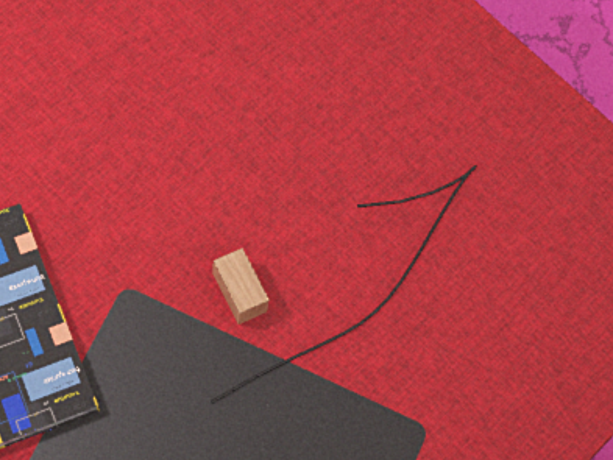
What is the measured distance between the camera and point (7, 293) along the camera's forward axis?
116.3cm

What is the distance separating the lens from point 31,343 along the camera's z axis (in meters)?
1.15

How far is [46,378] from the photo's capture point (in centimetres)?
113.8

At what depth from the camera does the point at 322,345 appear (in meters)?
1.19

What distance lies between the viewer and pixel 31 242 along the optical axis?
118.3 centimetres

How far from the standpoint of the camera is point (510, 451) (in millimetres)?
1171

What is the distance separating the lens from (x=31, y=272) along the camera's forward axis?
3.847 ft
